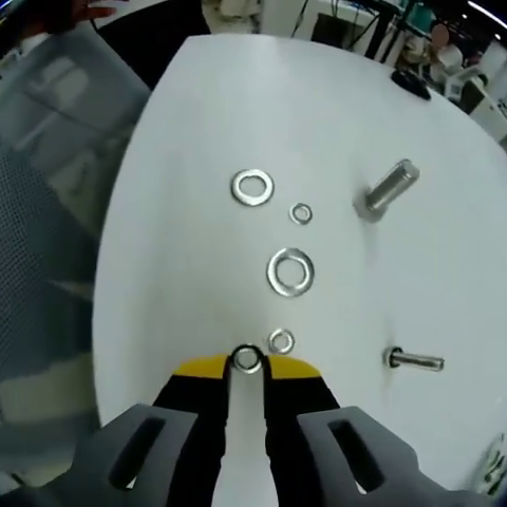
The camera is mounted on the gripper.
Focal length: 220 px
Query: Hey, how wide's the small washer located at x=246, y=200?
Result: ~3.4 centimetres
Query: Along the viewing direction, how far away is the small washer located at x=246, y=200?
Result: ~17.3 centimetres
